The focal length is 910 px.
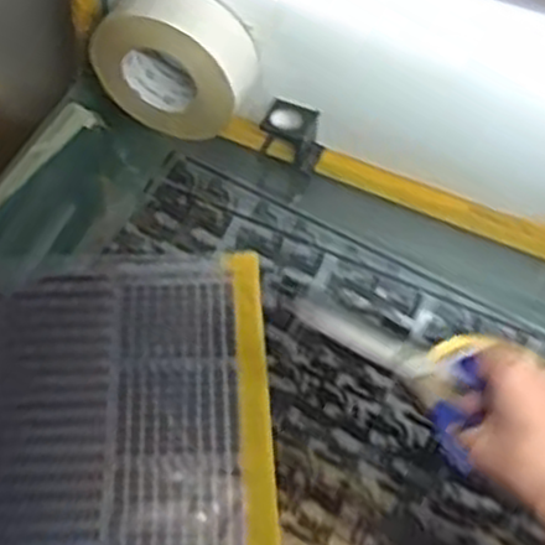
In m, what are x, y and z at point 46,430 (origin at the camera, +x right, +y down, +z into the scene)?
(-0.171, 0.117, 0.706)

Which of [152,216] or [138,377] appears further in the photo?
[152,216]

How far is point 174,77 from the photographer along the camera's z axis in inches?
34.84

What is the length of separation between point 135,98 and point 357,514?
15.72 inches

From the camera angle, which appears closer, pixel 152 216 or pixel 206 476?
pixel 206 476

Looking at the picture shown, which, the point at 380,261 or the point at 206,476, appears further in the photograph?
the point at 380,261

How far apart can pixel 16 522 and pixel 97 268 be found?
21.6 centimetres

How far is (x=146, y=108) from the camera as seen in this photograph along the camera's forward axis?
835 mm

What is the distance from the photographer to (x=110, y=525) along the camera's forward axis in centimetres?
67.2

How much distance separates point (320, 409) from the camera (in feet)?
2.40

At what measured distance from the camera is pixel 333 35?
844mm

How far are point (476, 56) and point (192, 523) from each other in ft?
1.58

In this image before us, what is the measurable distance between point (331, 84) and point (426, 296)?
222mm

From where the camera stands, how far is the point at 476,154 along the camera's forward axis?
2.891 ft

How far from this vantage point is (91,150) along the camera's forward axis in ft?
3.22

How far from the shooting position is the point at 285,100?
0.84 metres

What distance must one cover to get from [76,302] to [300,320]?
188 mm

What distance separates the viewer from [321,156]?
0.89 metres

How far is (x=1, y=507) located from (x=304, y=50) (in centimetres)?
47.0

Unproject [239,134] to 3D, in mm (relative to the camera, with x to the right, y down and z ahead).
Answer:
(-31, -132, 865)

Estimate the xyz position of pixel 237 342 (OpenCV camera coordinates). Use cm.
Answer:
(-2.9, 5.4, 75.6)
